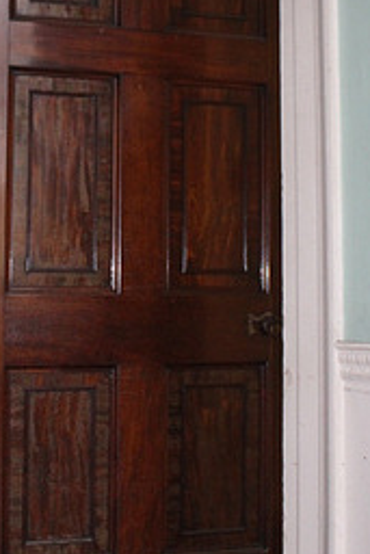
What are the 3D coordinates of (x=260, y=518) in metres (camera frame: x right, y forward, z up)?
(0.23, 3.37, -0.72)

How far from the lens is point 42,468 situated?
3.17m

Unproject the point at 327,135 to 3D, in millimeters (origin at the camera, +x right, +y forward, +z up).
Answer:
(320, 2424, 318)

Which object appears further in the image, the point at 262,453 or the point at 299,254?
the point at 262,453

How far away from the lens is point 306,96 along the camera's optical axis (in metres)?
2.47

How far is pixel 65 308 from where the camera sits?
3.15m

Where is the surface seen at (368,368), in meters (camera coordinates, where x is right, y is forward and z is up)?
(0.39, 2.35, -0.19)

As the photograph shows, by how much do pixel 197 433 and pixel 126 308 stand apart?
0.44 meters

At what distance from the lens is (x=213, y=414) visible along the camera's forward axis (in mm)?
3313

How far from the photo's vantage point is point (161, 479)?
3244mm

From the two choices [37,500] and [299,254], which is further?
[37,500]

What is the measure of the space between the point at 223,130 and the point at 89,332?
2.43ft

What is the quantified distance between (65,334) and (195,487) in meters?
0.61

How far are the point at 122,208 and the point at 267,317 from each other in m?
0.55

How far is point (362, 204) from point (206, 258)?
3.12ft

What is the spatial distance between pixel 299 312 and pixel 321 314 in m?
0.06

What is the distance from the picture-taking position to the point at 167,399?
10.7ft

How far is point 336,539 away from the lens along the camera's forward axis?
94.8 inches

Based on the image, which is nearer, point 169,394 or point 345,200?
point 345,200

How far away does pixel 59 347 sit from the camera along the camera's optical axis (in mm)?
3152

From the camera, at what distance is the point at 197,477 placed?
330 centimetres
